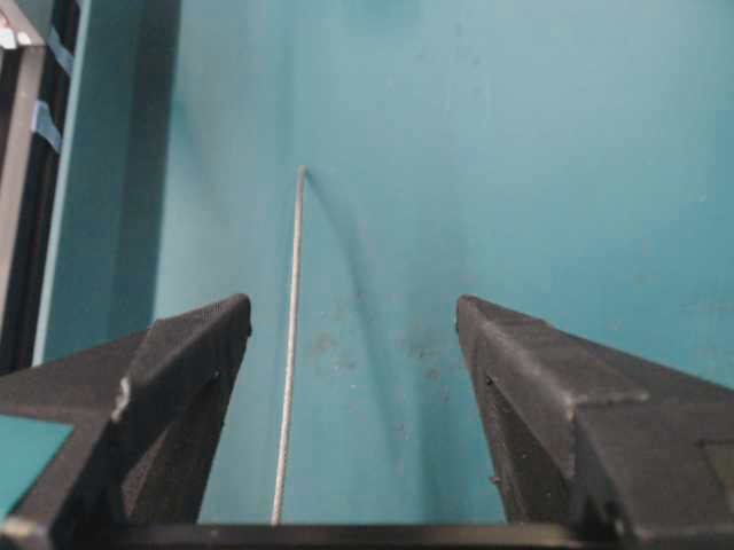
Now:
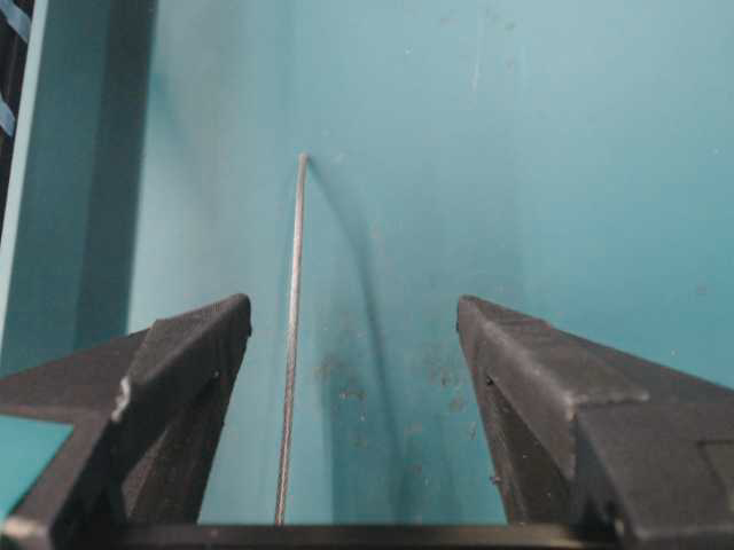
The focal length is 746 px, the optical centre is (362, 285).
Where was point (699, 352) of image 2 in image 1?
[637, 330]
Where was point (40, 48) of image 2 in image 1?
[79, 81]
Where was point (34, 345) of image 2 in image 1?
[74, 328]
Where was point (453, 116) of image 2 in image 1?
[429, 135]
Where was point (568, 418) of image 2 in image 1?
on the gripper
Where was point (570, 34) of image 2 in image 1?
[528, 67]
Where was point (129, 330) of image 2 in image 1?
[154, 315]
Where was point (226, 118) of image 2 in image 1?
[237, 138]
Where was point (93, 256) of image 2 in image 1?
[124, 253]
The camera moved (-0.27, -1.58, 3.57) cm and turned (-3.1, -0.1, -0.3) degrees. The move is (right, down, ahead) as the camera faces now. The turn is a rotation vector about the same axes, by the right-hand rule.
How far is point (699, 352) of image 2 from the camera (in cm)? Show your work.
Same point in image 1: (637, 330)
Lens distortion: small
Corrected for the turn = (637, 330) rotated by (3.1, 0.1, 0.3) degrees = (638, 291)
Disparity in x = 638 - 699 = -61 px
Pixels from centre = 638 - 362 = 276 px
Depth = (focal length · move right - pixels from centre · move ahead) / disparity = (746 · (-0.27) - 276 · 3.57) / (-61) = (-201.42 - 985.32) / (-61) = -1186.74 / (-61) = 19.5 cm
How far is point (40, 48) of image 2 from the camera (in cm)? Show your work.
Same point in image 1: (79, 81)
Lens distortion: small
Corrected for the turn = (79, 81) rotated by (3.1, 0.1, 0.3) degrees = (77, 36)
Disparity in x = 77 - 40 = 37 px
Pixels from centre = 77 - 362 = -285 px
Depth = (focal length · move right - pixels from centre · move ahead) / disparity = (746 · (-0.27) - (-285) · 3.57) / 37 = (-201.42 - (-1017.45)) / 37 = 816.03 / 37 = 22.1 cm
